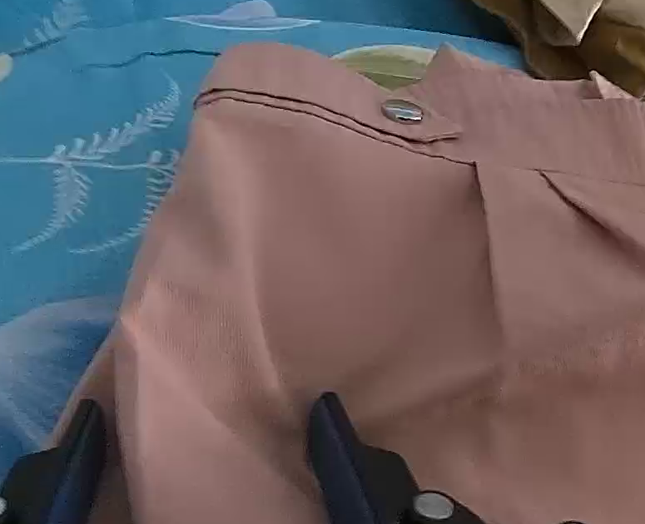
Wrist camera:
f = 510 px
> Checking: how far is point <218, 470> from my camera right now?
3.8 inches
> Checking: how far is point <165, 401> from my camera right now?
3.9 inches
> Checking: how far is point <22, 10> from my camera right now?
10.8 inches
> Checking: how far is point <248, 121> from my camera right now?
6.0 inches
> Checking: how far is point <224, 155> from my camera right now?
5.6 inches
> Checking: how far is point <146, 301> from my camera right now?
4.4 inches
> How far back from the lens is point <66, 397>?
4.8 inches
